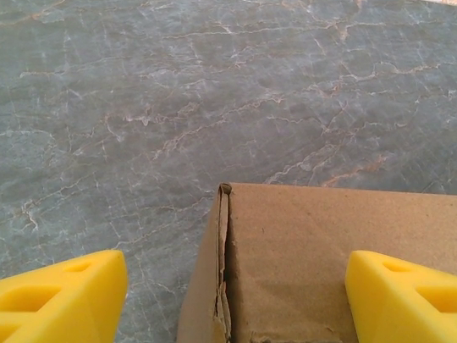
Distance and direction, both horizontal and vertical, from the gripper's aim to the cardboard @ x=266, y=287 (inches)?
right 0.3, down 0.2
